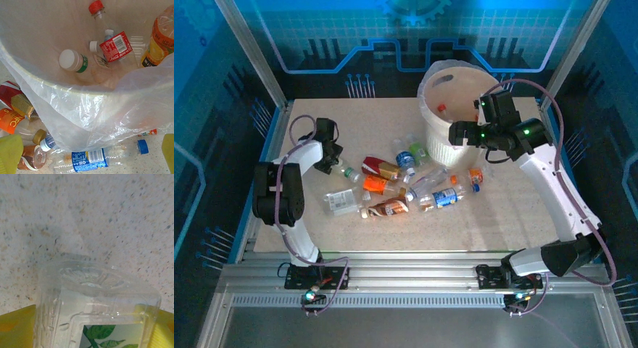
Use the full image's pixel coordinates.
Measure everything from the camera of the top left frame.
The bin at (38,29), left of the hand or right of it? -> Confirmed: left.
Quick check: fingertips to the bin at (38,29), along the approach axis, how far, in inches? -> 6.6 inches ahead.
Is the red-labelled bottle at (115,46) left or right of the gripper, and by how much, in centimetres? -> 5.1 centimetres right, roughly.
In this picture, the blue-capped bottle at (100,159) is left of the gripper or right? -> Going by the photo, right.
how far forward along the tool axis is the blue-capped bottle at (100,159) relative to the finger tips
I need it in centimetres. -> The blue-capped bottle at (100,159): 14.0 centimetres.
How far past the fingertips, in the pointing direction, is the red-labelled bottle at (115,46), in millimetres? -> 236 millimetres in the pointing direction.
